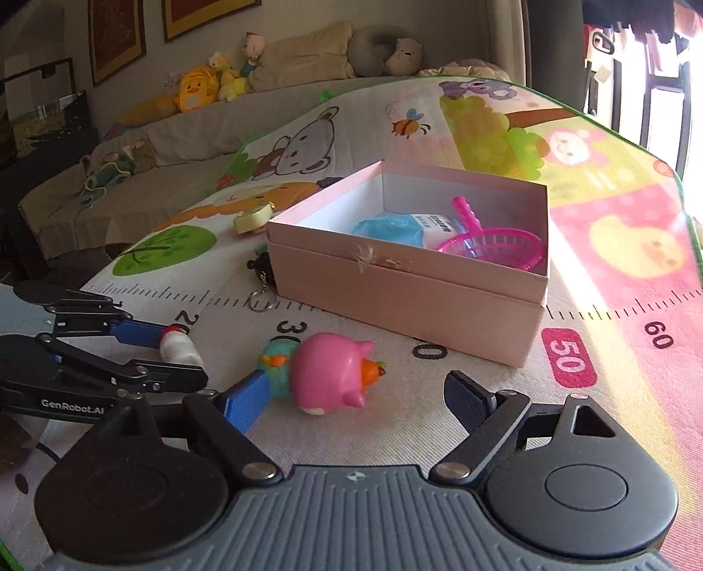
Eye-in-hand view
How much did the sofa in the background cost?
The photo can't tell us that.
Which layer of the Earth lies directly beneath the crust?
The mantle
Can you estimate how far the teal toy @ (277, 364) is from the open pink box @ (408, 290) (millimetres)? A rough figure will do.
89mm
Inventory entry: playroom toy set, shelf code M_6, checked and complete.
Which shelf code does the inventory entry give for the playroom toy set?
The shelf code given is M_6.
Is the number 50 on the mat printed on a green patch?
No, the patch is pinkish red.
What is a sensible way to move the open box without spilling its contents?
Hold it firmly on opposite sides and keep it level as you lift.
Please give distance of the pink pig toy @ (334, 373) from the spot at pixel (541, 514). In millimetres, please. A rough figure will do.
130mm
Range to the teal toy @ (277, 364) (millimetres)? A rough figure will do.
174mm
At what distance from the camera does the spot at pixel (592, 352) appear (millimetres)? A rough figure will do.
188mm
